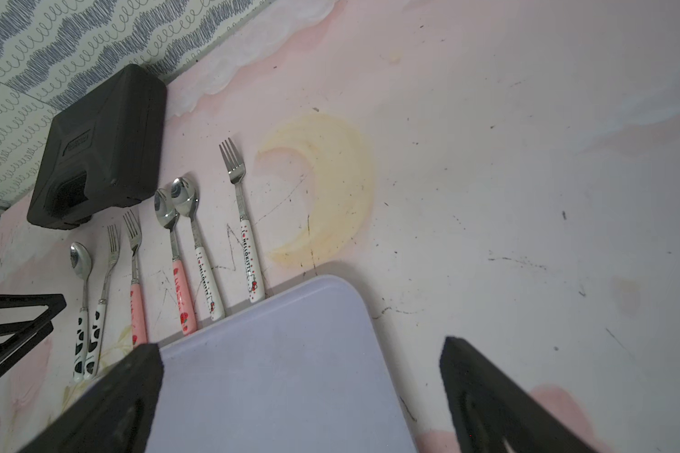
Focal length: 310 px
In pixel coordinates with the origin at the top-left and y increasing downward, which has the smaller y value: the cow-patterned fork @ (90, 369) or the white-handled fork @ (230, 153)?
the white-handled fork

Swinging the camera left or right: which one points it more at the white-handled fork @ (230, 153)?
left

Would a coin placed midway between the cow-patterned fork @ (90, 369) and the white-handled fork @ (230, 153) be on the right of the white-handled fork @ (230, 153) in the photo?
no

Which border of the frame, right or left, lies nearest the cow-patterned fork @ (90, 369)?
left

